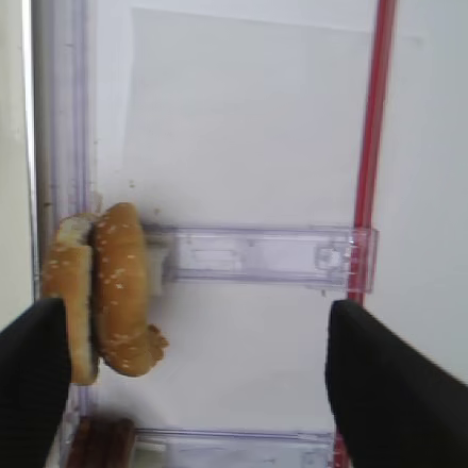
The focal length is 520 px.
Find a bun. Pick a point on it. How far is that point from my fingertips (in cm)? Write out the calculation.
Where the fingertips would meet: at (197, 340), depth ≈ 11.9 cm
Bun: at (133, 345), depth ≈ 23.8 cm
Forward = object depth - fingertip depth = 23.8 - 11.9 = 11.9 cm
Right of the fingertips ≈ -3.0 cm
Down from the fingertips ≈ 3.5 cm
Straight-line distance = √(forward² + right² + down²) = √(11.9² + (-3.0)² + 3.5²) = 12.8 cm
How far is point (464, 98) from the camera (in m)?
0.282
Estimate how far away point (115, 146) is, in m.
0.299
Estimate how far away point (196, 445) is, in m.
0.336
